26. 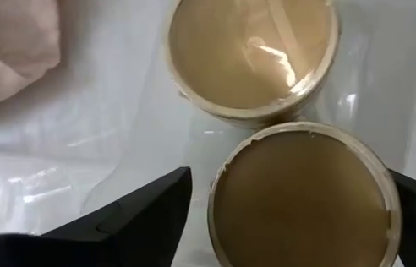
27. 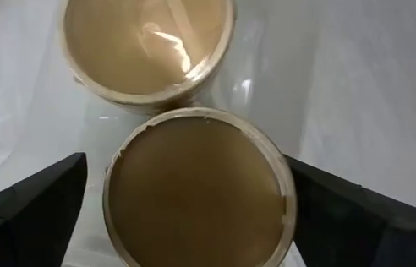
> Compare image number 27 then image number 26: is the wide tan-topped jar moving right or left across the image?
Right.
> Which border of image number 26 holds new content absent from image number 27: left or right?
Left.
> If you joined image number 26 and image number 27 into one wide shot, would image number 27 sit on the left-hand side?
No.
